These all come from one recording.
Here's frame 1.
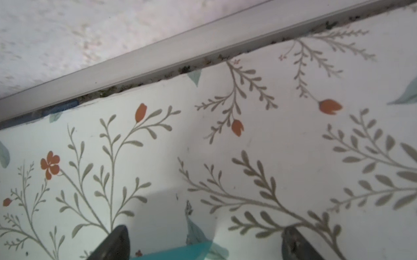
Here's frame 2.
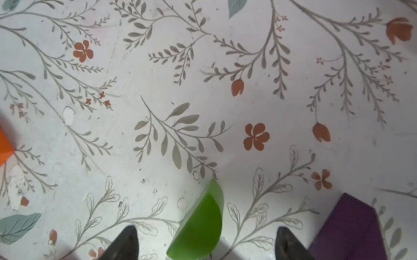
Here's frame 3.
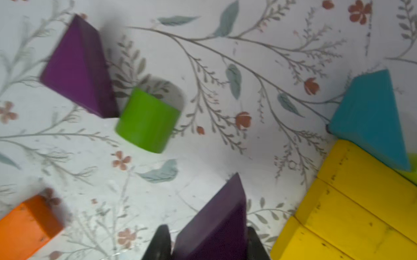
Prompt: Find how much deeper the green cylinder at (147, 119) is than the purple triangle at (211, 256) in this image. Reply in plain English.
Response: 56 mm behind.

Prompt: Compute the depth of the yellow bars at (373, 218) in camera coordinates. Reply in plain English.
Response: Close to 147 mm.

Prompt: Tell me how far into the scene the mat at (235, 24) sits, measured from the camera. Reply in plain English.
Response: Approximately 151 mm.

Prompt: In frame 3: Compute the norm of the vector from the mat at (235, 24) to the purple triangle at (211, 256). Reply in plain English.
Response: About 133 mm, straight-line.

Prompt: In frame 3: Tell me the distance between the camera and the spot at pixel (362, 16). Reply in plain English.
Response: Close to 154 mm.

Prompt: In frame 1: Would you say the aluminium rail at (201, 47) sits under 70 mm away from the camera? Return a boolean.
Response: false

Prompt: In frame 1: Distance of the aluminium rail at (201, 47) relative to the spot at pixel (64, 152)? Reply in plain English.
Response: Best guess: 115 mm.

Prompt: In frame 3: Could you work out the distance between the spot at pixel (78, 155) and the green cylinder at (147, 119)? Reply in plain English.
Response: It comes to 59 mm.

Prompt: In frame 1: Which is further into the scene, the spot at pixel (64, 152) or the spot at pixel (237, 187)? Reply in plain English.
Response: I'd go with the spot at pixel (64, 152).

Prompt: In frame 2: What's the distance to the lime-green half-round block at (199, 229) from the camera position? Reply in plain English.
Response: It's roughly 112 mm from the lens.

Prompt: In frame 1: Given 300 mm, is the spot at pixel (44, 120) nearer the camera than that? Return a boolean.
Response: true

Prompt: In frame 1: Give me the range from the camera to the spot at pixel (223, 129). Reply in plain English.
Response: 119 mm, roughly.

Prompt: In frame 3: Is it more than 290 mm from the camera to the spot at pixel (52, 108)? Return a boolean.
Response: false

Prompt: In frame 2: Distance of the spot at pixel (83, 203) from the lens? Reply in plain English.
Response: Looks like 149 mm.

